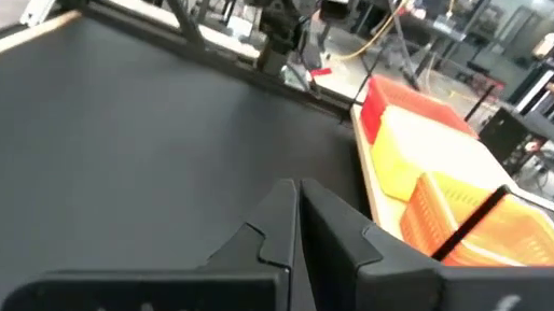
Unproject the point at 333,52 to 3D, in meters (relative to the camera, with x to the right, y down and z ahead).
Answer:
(0.621, -1.144, 3.877)

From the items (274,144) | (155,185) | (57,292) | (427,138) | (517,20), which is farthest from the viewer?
(517,20)

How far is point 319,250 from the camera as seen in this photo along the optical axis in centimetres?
8.3

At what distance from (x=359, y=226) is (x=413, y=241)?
30.5 cm

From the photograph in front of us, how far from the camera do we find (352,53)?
4.11 metres

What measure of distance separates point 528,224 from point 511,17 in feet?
14.81

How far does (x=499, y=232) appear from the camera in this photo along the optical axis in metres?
0.39

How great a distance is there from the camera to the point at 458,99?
426.6 cm

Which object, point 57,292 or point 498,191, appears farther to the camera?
point 498,191

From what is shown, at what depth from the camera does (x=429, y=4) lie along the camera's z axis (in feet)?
12.39

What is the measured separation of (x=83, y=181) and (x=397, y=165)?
0.32 m

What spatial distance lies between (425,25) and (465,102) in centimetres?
109.9

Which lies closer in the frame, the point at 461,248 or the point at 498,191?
the point at 498,191

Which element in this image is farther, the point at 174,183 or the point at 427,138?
the point at 427,138

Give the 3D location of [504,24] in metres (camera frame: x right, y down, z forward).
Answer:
(2.558, -1.477, 3.929)

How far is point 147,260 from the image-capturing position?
0.29 meters

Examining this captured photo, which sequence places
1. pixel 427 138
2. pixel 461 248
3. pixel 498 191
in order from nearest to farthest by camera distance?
pixel 498 191, pixel 461 248, pixel 427 138

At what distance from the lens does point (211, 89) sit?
55.8 centimetres

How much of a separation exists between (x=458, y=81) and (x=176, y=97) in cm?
451.3

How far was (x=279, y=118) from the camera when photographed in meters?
0.57

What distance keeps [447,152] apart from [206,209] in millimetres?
292

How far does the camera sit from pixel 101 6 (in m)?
0.61

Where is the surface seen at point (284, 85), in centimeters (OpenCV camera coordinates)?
(1.2, -12.9, 64.7)
